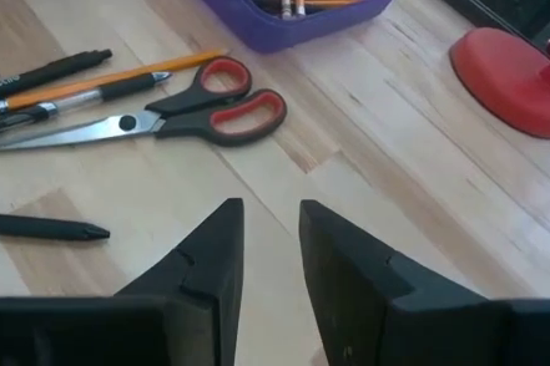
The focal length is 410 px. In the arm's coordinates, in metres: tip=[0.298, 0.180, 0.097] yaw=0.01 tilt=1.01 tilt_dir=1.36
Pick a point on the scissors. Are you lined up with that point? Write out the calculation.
Scissors: at (190, 115)
Spot straight below the gripper: (177, 312)
Gap right in the image ≈ -0.003 m
Gap up in the image ≈ 0.124 m
Image right, in the arm's axes = (cos(yaw), sin(yaw)) = (cos(0.01), sin(0.01)) = (1.000, 0.010)
Image up, in the arm's axes = (-sin(yaw), cos(yaw)) = (-0.010, 1.000)
Move = gap right × image right + gap up × image up = -0.003 × (1.000, 0.010) + 0.124 × (-0.010, 1.000) = (-0.004, 0.124) m
Target = tip + move = (0.298, 0.180) + (-0.004, 0.124) = (0.294, 0.304) m
Length of the move = √((-0.004)² + 0.124²) = 0.124 m
Lined up (within 0.02 m)? 0.124 ≥ 0.02, so no
